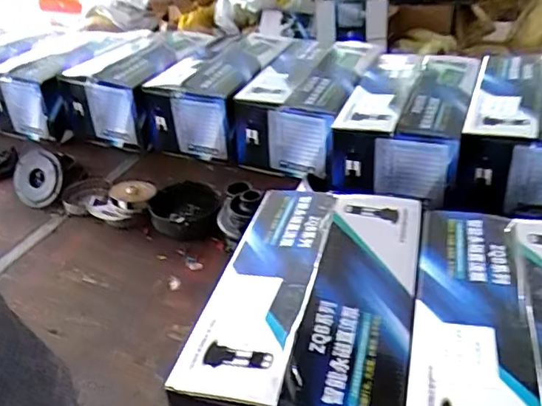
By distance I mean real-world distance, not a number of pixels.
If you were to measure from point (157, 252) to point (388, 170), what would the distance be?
46.4 cm

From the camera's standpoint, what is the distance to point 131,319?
88.4cm

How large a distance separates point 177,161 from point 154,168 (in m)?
0.057

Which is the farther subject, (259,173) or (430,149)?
(259,173)

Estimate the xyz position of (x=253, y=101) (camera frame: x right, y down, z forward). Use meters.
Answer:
(-0.037, -0.212, 1.146)

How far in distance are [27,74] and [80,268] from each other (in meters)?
0.559

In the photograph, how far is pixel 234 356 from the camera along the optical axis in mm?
576

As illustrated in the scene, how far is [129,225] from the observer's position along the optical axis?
42.38 inches

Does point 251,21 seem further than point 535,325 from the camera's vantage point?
Yes

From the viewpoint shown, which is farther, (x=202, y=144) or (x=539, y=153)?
(x=202, y=144)

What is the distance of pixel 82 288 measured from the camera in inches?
37.81

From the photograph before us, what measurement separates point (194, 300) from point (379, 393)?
1.419 ft

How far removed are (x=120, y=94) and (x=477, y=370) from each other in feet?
3.152

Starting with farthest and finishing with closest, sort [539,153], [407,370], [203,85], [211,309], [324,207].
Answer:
[203,85], [539,153], [324,207], [211,309], [407,370]

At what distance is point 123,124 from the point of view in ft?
4.192

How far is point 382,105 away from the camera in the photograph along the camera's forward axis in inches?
46.02

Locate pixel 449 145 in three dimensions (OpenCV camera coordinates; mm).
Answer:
(318, -103, 996)

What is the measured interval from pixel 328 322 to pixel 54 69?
1008 millimetres

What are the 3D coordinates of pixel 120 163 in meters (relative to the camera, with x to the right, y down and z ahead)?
(-0.364, -0.095, 1.319)

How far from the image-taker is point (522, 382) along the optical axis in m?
0.541

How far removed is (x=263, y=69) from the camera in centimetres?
120.6

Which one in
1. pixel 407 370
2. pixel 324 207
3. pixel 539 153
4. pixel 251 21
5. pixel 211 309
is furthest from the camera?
pixel 251 21

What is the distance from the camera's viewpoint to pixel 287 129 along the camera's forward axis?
1.129 metres
